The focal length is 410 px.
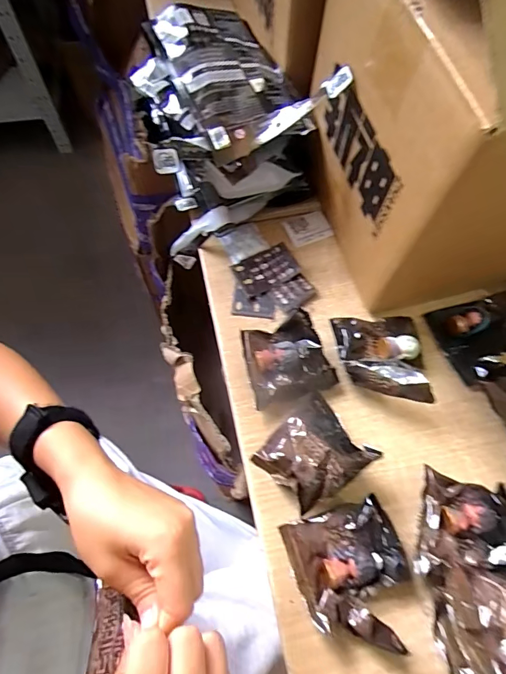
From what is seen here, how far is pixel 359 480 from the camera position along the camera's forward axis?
36.5cm

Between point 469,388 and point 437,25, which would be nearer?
point 437,25

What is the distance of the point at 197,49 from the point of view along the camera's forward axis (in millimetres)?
403

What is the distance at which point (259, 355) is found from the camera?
1.248ft

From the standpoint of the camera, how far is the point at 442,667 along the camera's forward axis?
306 mm

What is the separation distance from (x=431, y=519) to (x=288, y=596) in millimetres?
132

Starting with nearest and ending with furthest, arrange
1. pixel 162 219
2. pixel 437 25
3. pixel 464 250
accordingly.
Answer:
pixel 437 25 < pixel 464 250 < pixel 162 219

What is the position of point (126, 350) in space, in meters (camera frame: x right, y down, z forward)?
(-0.391, 0.041, 1.262)

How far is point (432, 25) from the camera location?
251 millimetres

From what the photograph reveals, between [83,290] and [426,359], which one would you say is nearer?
[426,359]

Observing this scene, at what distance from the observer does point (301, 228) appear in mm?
475

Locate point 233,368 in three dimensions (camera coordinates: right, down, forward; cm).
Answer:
(-1.9, 3.1, 40.5)

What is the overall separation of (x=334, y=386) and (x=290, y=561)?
0.511 ft

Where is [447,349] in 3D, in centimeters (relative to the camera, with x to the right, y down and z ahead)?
(19.8, 1.3, 41.7)

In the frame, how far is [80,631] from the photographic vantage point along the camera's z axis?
1.319 feet

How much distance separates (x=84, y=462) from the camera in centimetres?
27.9

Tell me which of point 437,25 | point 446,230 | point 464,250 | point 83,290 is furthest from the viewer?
point 83,290

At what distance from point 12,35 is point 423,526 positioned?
170.1 centimetres

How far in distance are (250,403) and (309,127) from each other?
0.295 metres

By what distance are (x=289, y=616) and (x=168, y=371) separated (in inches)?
36.47

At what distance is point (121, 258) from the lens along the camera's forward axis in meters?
1.314

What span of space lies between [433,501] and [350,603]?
0.106 m

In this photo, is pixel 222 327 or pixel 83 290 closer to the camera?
pixel 222 327
